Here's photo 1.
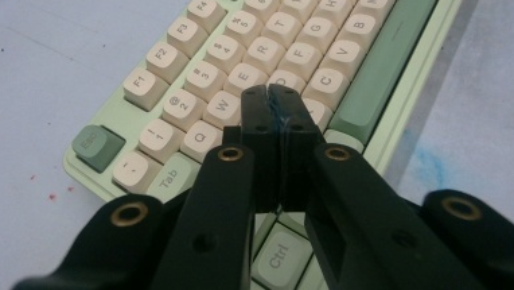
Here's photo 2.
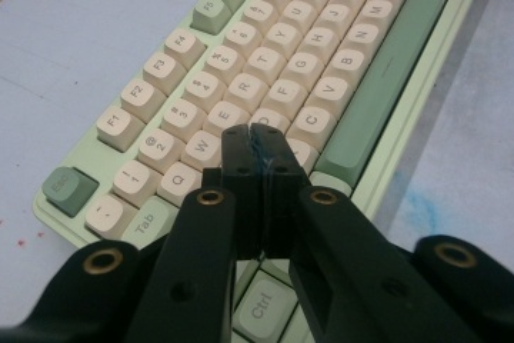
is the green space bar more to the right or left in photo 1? Right
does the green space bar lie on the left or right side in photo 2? Right
